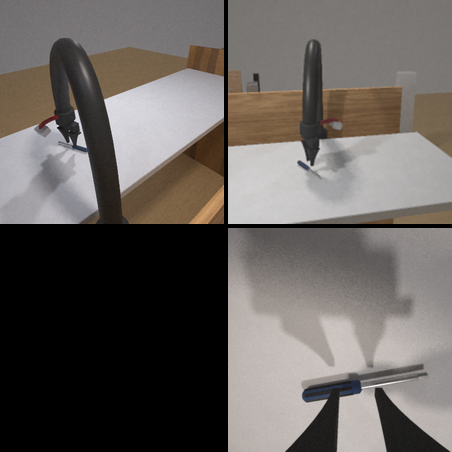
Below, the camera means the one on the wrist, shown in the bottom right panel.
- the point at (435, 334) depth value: 5.6 inches
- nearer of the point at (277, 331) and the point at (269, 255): The point at (269, 255)
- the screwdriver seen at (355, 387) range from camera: 6.1 inches
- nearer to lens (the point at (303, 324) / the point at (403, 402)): The point at (303, 324)
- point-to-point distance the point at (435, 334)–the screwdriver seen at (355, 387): 4.0 inches
